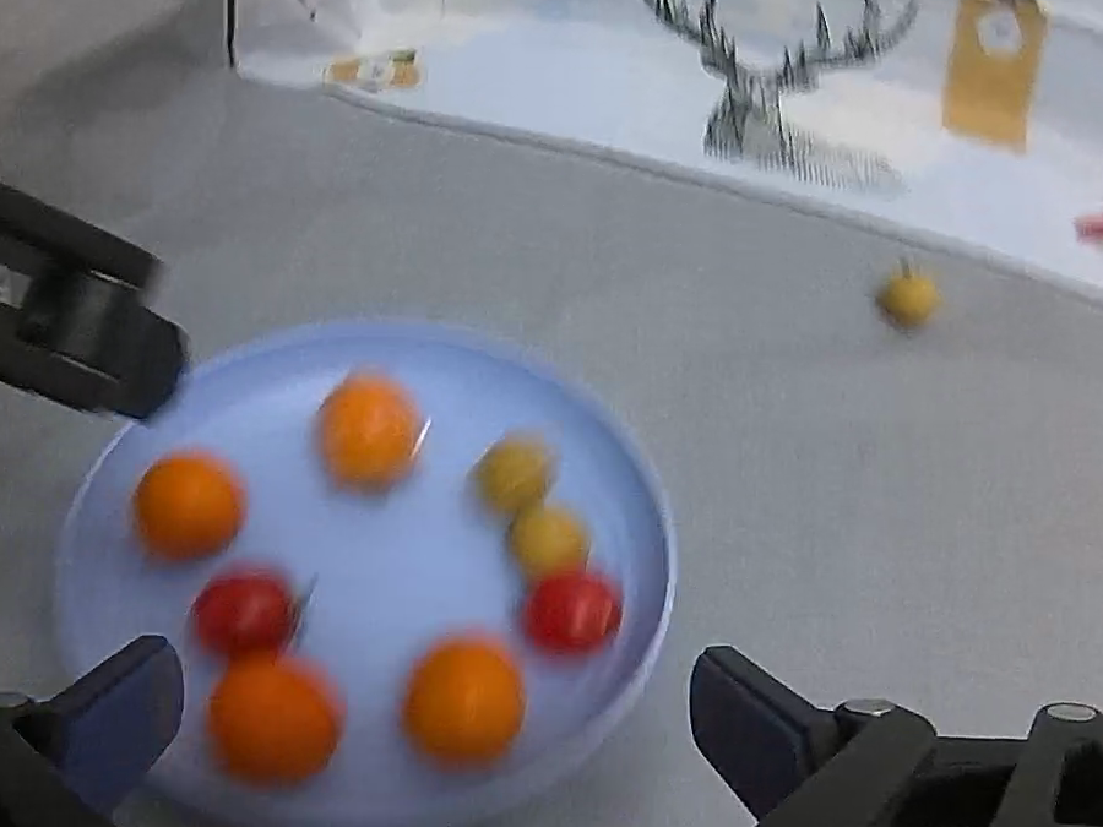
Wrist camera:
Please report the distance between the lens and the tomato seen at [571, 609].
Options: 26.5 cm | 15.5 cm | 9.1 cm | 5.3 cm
26.5 cm
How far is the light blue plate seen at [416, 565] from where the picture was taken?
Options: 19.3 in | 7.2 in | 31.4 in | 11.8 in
11.8 in
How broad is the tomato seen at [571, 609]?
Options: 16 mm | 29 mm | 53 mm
29 mm
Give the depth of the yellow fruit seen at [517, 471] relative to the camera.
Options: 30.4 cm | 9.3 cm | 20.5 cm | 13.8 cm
30.4 cm
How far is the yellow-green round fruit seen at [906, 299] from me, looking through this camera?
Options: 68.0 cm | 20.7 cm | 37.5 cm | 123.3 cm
37.5 cm
